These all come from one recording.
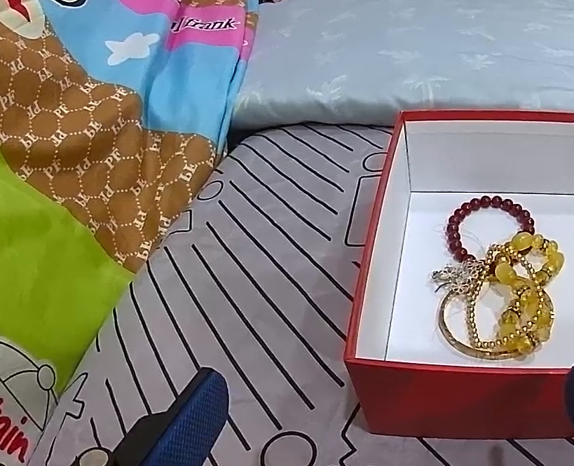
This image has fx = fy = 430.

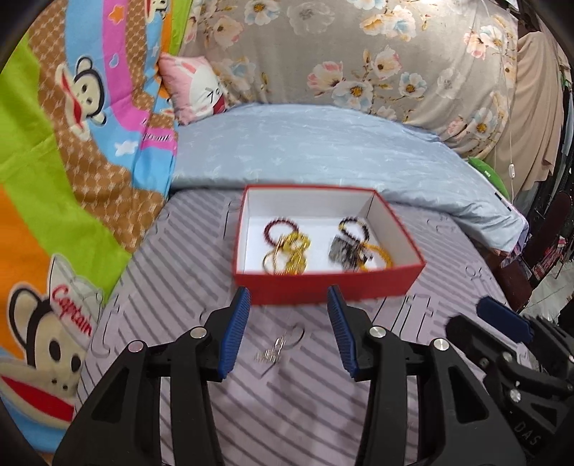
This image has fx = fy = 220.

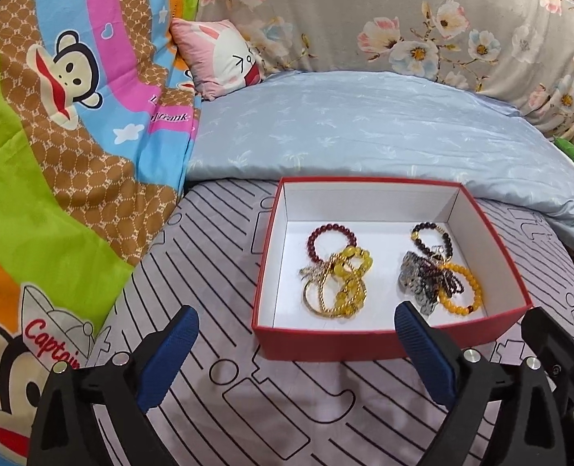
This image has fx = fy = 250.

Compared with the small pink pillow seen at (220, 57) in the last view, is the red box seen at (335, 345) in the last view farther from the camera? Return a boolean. False
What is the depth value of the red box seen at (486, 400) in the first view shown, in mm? 131 millimetres.
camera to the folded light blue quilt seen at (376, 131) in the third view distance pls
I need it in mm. 441 millimetres.
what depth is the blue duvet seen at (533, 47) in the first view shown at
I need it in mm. 376 millimetres.
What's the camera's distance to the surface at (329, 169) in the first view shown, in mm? 340 millimetres.
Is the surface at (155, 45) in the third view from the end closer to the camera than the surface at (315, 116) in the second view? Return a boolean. True
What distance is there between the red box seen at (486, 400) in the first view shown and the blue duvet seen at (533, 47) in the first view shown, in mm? 405 millimetres.
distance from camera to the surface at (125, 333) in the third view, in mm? 207 millimetres.
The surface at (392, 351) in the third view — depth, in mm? 164 millimetres.
